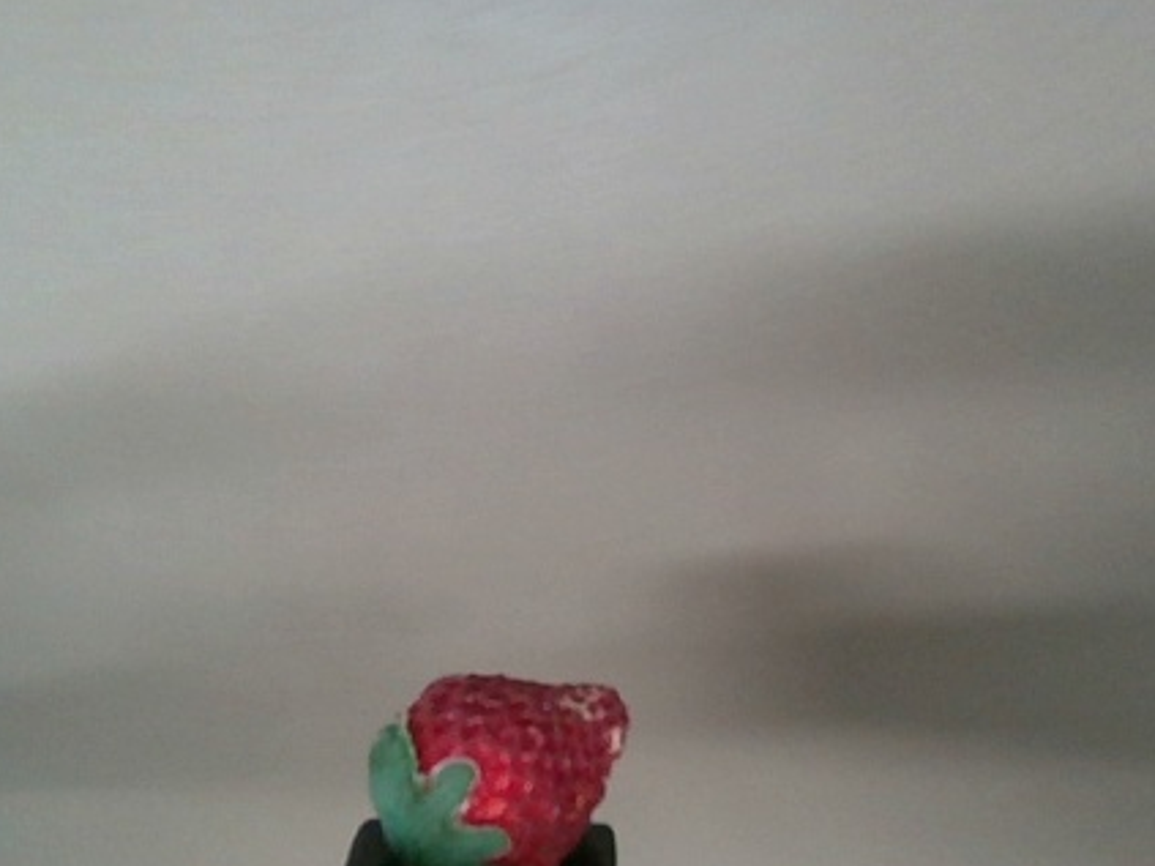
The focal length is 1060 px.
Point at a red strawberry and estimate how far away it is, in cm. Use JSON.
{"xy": [490, 777], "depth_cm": 13.5}
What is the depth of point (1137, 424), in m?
0.208
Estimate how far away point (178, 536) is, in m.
0.279
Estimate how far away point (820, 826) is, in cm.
25.3
